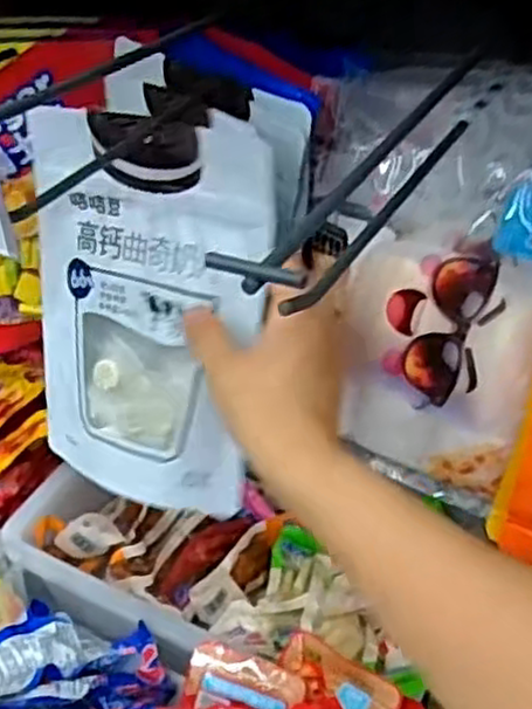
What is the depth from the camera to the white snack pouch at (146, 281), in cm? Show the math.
Edge pixels: (212, 111), (212, 516)
Real span across the line of sight ~ 24.7 cm
Span in pixels = 516 - 111 = 405 px
Focal length ~ 840 px
Depth = focal length * real span / span in pixels = 840 * 24.7 / 405 = 51.2 cm
